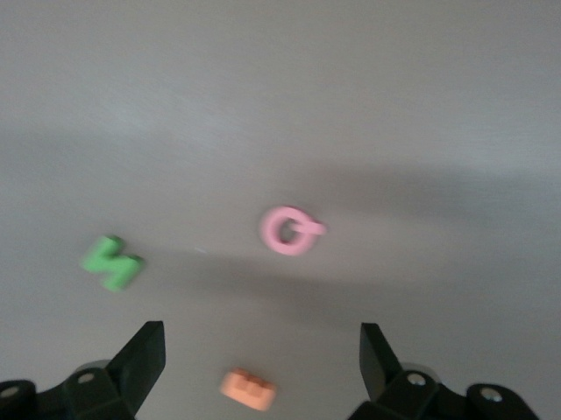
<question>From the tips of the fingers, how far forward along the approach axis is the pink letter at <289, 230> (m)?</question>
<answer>The pink letter at <289, 230>: 0.07 m.</answer>
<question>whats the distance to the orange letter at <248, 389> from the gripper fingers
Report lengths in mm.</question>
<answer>111 mm.</answer>
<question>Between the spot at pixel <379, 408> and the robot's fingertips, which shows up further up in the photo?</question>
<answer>The robot's fingertips are further up in the photo.</answer>
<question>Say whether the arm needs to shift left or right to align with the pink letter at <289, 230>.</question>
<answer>Right!</answer>
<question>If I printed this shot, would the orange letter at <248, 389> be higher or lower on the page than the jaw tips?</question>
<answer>In the shot, the orange letter at <248, 389> appears lower than the jaw tips.</answer>
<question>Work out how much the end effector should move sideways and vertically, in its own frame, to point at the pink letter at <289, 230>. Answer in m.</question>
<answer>Move 0.01 m to the right and 0.04 m up.</answer>
